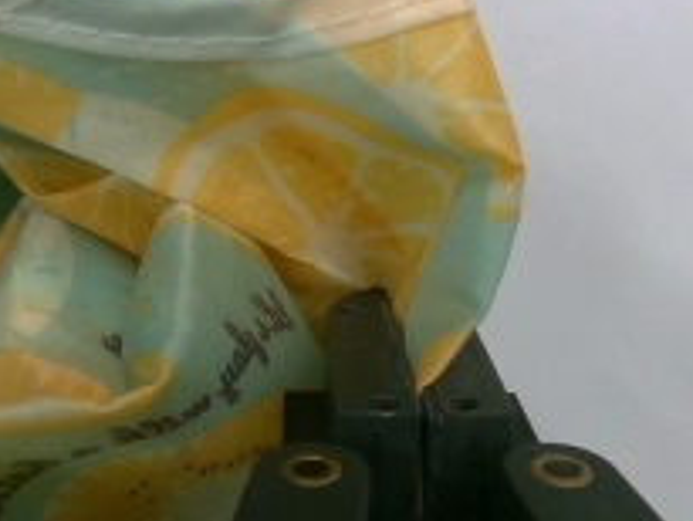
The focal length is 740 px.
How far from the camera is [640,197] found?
144 millimetres

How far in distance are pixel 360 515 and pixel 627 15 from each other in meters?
0.132

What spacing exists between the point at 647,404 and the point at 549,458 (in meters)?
0.068

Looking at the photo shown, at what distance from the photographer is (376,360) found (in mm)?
86

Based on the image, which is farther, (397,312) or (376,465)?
(397,312)

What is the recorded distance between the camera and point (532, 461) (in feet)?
0.235

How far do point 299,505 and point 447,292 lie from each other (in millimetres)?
41

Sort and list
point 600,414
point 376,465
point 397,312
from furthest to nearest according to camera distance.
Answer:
1. point 600,414
2. point 397,312
3. point 376,465

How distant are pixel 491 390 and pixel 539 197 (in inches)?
2.63

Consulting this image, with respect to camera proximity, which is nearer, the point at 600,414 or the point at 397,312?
the point at 397,312

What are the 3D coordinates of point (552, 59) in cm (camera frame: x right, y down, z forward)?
(4.1, -4.0, 15.1)

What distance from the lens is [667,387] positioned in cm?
13.3

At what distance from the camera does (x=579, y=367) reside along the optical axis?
0.432 feet

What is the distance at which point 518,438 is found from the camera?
8.0cm

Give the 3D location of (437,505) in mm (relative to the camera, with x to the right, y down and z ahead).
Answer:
(10, 27, 78)

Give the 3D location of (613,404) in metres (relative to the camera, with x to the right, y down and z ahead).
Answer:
(0.047, 0.026, 0.130)

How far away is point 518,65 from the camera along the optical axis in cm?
14.9

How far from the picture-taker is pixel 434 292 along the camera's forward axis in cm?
9.7

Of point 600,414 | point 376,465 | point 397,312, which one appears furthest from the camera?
point 600,414

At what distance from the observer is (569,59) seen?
5.96 inches

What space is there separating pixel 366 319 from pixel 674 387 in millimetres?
70
